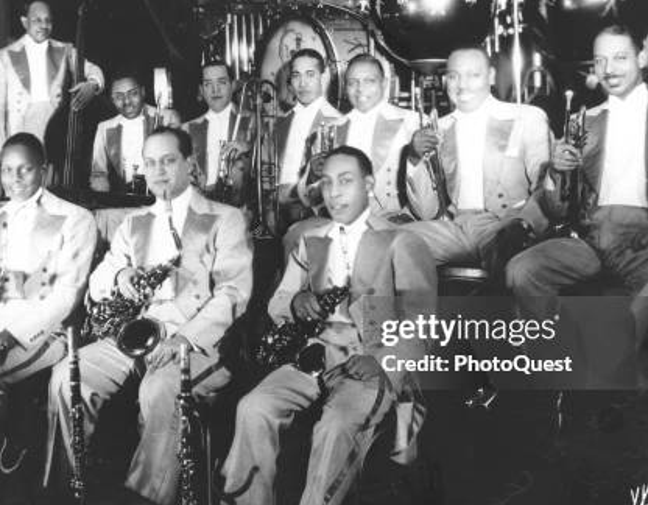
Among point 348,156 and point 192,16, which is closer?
point 348,156

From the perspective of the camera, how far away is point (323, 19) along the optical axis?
237 inches

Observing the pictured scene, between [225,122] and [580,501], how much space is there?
10.5 feet

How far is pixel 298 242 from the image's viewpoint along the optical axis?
3.72 m

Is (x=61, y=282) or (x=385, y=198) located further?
(x=385, y=198)

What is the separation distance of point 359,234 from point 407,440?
83 centimetres

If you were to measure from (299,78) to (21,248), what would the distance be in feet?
6.48

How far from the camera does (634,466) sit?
3596mm

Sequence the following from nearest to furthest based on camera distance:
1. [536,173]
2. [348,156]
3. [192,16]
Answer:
[348,156] → [536,173] → [192,16]

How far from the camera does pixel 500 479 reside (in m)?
3.69

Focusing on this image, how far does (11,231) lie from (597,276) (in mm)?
2609

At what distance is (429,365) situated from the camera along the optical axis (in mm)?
3505

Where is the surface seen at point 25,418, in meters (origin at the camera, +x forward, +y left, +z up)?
(3.93, 1.31, -0.73)

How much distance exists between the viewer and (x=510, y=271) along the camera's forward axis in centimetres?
387

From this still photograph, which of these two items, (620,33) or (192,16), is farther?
(192,16)

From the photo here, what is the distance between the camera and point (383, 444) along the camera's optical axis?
3.42m

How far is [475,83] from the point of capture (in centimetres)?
434

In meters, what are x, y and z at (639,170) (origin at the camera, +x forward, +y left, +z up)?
(4.08, -1.40, 0.36)

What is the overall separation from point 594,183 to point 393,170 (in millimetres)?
1035

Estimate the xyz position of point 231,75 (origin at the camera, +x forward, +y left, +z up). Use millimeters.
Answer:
(6443, 668, 1275)

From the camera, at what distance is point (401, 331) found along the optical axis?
11.4 feet

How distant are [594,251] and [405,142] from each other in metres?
1.17

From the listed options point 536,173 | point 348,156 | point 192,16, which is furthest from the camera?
point 192,16
